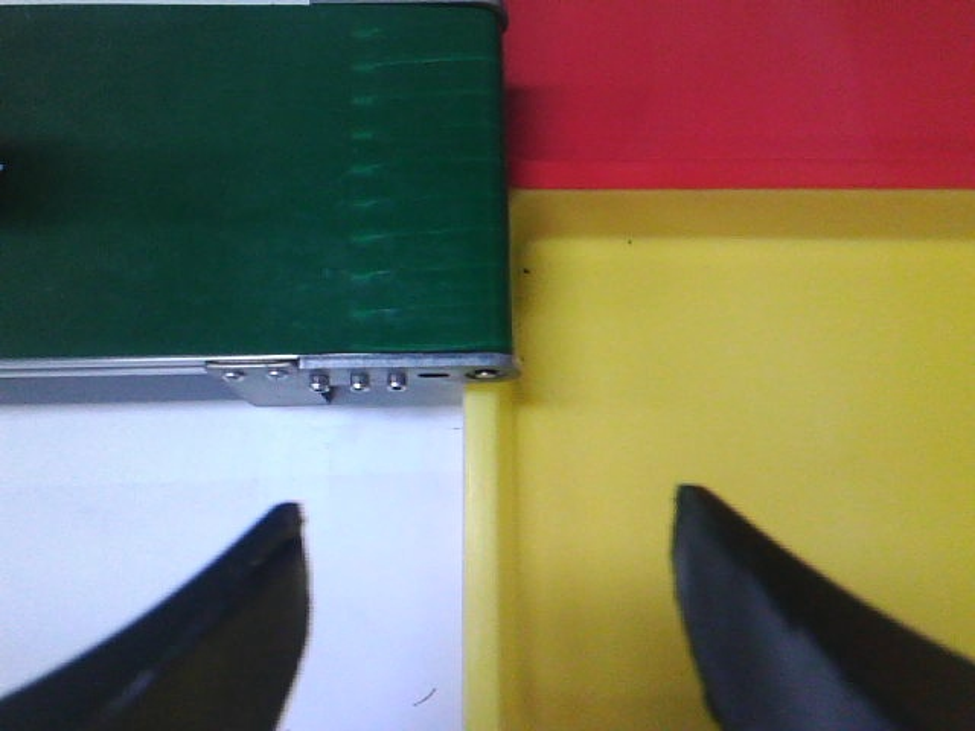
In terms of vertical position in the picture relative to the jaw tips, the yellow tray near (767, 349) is further up.
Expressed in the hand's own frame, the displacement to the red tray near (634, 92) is 7 centimetres to the right, 6 centimetres up and 30 centimetres forward.
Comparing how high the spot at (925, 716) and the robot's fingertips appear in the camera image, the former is lower.
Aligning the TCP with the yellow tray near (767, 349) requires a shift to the right.
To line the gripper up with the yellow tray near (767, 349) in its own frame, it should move 13 centimetres to the right and 5 centimetres down.
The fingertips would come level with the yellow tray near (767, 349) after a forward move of 22 centimetres.
